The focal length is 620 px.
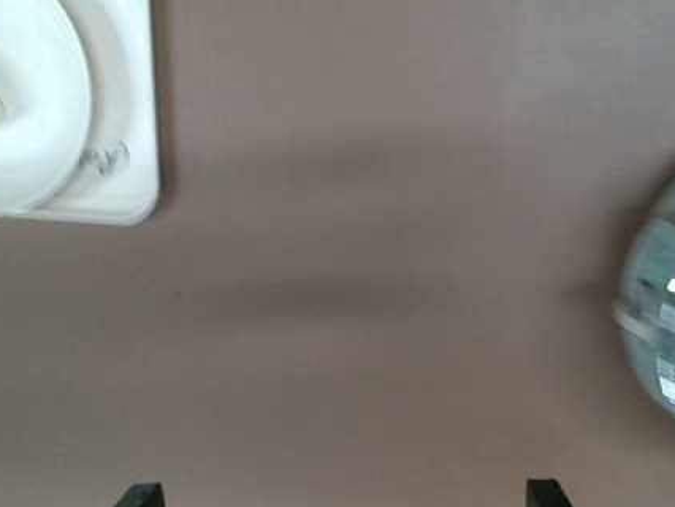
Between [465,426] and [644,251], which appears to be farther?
[465,426]

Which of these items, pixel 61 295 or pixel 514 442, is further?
pixel 61 295

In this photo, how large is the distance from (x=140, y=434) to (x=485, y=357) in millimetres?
316

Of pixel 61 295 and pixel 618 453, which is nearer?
pixel 618 453

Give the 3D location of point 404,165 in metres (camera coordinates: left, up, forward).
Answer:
(-0.050, 0.064, 0.447)

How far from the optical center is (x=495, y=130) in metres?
0.426

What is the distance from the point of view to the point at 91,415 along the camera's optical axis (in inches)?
22.26

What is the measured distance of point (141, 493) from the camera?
0.144 meters

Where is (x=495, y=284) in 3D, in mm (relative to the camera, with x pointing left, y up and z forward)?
(-119, -23, 453)

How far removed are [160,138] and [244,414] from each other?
0.238m

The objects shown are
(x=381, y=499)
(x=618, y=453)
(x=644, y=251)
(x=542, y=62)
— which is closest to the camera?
(x=644, y=251)

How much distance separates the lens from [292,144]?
18.19 inches

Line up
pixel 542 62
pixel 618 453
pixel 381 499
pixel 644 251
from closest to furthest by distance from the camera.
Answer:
pixel 644 251 < pixel 542 62 < pixel 618 453 < pixel 381 499

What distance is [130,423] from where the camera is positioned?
1.833ft

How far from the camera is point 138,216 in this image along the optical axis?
0.497 m

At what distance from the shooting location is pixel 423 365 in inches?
19.02

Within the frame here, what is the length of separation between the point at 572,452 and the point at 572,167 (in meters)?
0.228

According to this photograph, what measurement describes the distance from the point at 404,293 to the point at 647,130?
20.8cm

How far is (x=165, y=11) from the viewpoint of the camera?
45.9cm

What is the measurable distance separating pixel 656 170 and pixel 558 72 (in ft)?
0.316

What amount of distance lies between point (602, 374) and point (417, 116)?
240 millimetres

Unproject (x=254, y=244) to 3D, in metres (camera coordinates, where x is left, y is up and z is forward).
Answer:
(0.064, 0.007, 0.489)

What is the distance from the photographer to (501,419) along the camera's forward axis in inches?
18.87
